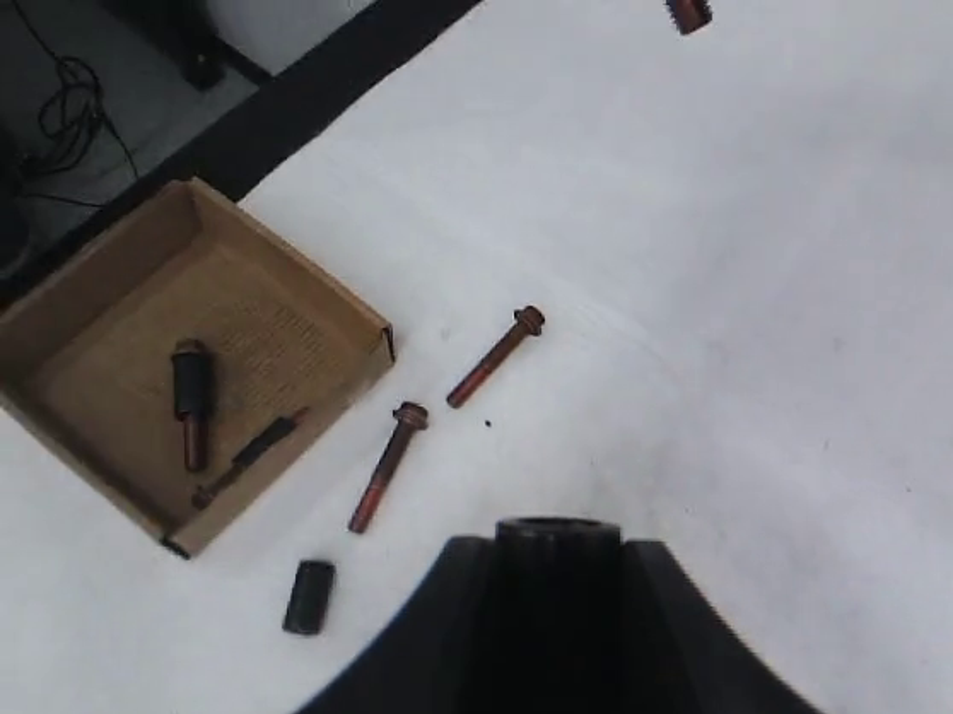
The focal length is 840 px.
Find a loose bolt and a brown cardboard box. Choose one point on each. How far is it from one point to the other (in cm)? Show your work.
Loose bolt: at (497, 357), depth ≈ 46.8 cm
Brown cardboard box: at (103, 291), depth ≈ 47.2 cm
Difference across the image ≈ 22.2 cm
Depth difference = 47.2 − 46.8 = 0.4 cm
Straight-line distance = √(difference across the image² + depth difference²) = √(22.2² + 0.4²) = 22.2 cm
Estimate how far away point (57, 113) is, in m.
1.448
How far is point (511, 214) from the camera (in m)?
0.522
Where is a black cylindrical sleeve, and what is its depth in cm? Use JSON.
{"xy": [550, 685], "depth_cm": 10.6}
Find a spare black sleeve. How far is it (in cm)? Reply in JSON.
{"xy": [309, 595], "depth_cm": 40.4}
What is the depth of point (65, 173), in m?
1.399
